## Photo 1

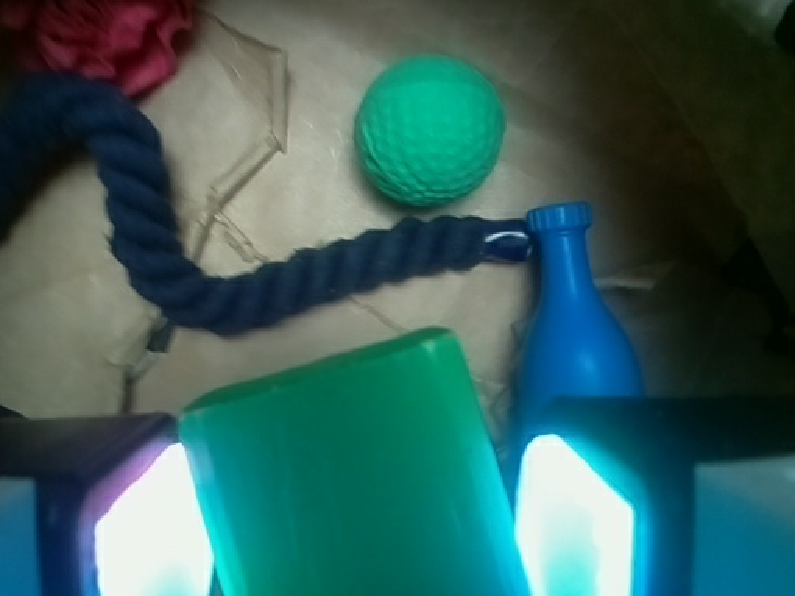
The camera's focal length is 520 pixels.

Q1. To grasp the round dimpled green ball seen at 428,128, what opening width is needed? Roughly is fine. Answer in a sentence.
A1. My estimate is 4 cm.

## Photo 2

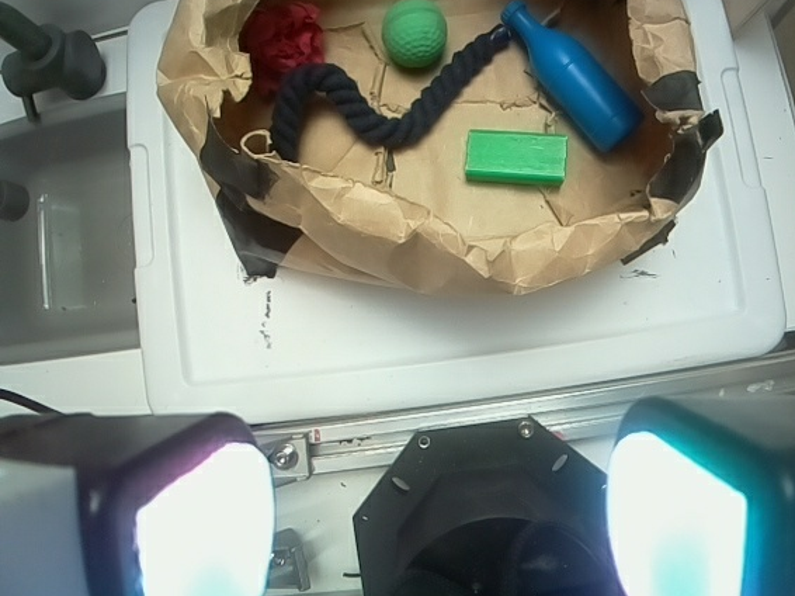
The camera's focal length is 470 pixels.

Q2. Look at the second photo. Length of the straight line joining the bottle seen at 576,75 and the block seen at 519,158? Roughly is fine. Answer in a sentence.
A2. The distance is about 6 cm.

